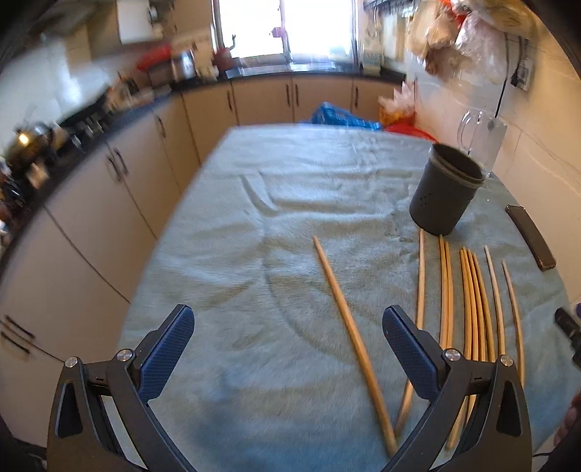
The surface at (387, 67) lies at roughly 1155 mm from the camera.
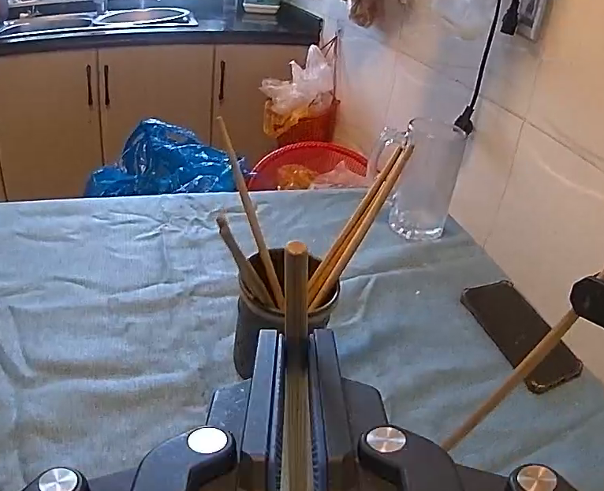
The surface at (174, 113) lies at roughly 1486 mm from the camera.
